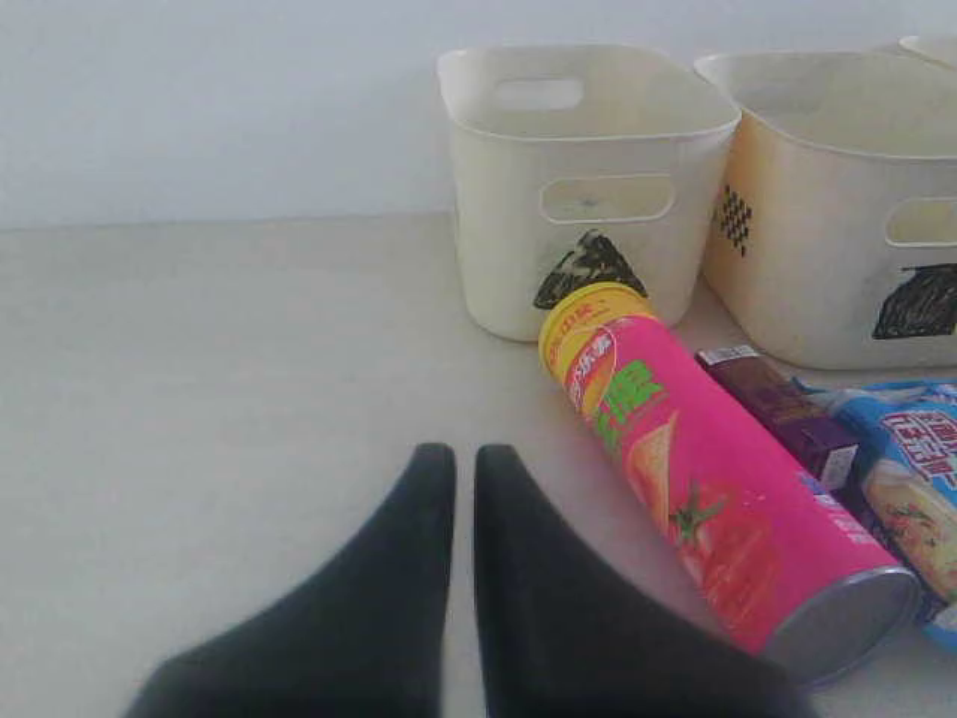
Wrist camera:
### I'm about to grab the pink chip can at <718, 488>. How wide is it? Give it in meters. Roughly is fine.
0.06

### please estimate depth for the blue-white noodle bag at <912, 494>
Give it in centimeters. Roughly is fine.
30

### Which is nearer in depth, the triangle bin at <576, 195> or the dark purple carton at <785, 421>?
dark purple carton

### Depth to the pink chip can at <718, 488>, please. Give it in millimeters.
303

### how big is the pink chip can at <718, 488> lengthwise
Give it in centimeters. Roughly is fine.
22

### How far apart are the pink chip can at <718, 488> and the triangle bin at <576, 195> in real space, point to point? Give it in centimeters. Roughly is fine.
23

